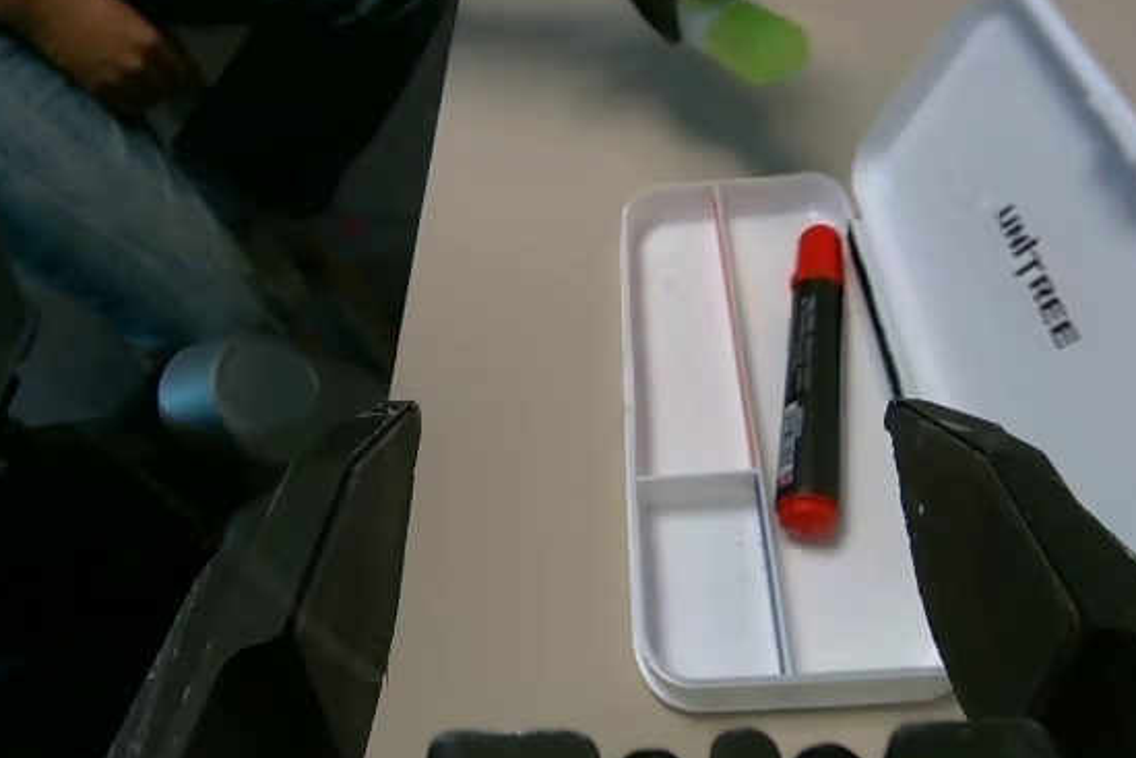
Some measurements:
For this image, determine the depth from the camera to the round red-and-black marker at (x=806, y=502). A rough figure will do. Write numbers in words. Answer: twenty-three centimetres
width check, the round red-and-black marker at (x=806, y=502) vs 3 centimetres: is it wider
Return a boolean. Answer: false
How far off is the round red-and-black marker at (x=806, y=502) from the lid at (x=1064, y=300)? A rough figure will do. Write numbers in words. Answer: nine centimetres
